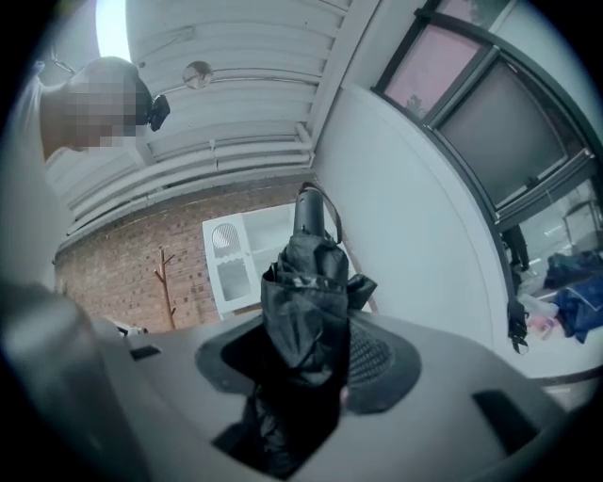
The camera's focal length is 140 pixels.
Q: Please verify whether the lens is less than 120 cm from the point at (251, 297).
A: yes
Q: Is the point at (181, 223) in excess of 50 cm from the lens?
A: yes
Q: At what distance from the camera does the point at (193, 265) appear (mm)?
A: 1059 mm
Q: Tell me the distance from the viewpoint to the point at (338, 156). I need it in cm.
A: 133 cm
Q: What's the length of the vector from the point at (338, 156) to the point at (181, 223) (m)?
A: 1.73 m
